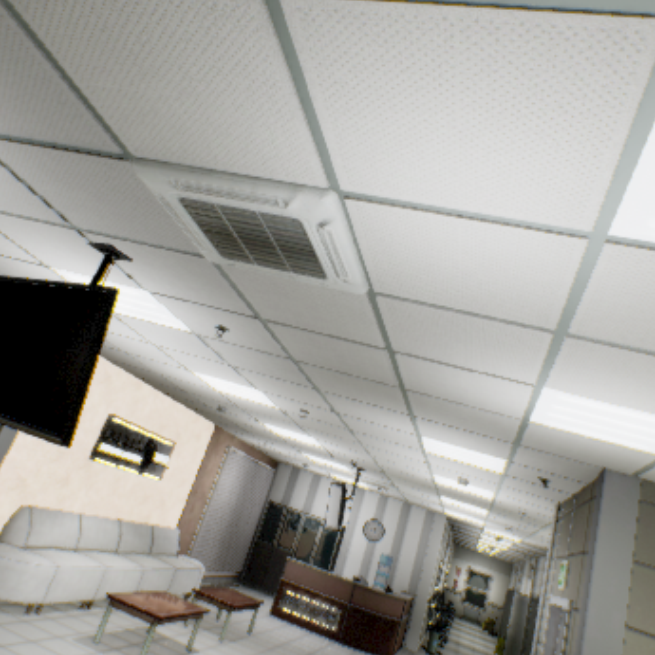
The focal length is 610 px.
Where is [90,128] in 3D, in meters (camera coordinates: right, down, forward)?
(-1.03, -0.87, 2.55)

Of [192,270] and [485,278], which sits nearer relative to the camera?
[485,278]

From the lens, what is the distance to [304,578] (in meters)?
14.0

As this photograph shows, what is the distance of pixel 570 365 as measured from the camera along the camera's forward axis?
3434 mm

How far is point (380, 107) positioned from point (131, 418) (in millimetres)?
9673

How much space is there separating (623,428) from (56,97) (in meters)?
3.98

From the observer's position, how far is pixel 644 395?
3.52 m

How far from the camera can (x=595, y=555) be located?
5.36m

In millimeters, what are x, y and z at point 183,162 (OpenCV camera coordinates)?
(-629, -732, 2587)

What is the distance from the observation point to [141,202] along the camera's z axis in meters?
3.15

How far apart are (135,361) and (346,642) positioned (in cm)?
832

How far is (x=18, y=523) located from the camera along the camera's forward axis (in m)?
8.35

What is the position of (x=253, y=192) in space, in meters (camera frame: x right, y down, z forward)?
(-0.32, -0.59, 2.56)

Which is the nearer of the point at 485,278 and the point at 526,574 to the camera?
the point at 485,278

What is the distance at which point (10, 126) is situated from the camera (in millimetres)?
2783

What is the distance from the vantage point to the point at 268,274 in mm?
3440

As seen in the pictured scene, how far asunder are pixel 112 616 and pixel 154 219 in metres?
7.93

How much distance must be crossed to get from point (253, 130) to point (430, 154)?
66 centimetres

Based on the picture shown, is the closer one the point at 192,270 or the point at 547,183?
the point at 547,183

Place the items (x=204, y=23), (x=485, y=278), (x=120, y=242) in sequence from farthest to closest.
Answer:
(x=120, y=242) → (x=485, y=278) → (x=204, y=23)

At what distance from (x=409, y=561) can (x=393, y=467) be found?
7.38 m

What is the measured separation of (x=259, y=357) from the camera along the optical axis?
5.84 metres

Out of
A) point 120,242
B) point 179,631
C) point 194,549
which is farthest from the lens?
point 194,549
